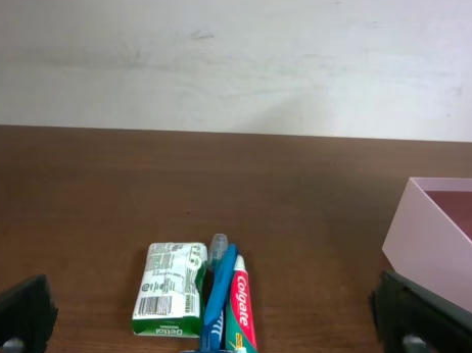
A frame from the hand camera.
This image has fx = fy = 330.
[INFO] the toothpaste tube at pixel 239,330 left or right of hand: Right
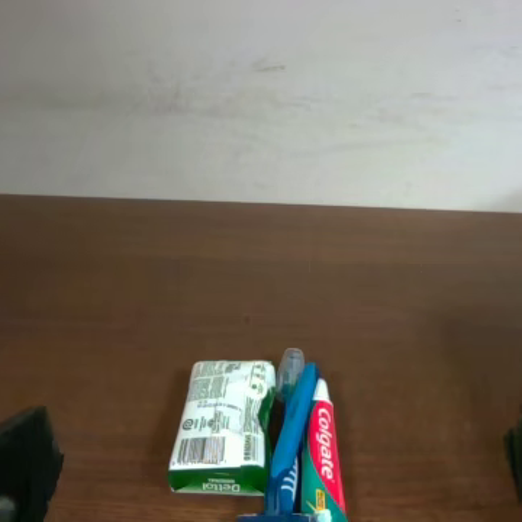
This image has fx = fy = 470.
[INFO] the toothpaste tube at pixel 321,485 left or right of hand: Right
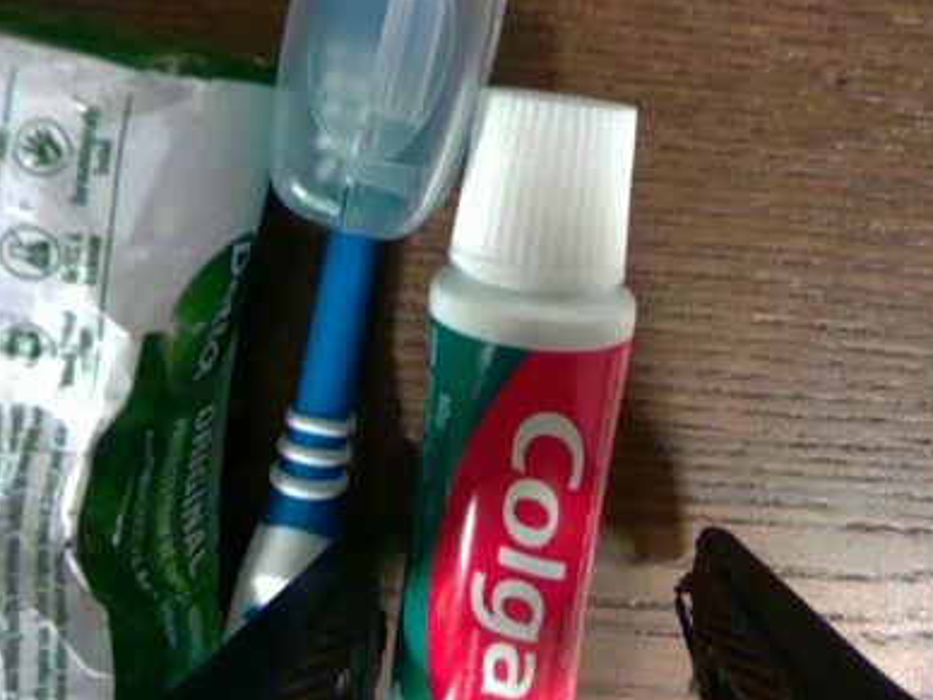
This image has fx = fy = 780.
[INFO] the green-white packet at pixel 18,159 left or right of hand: Left
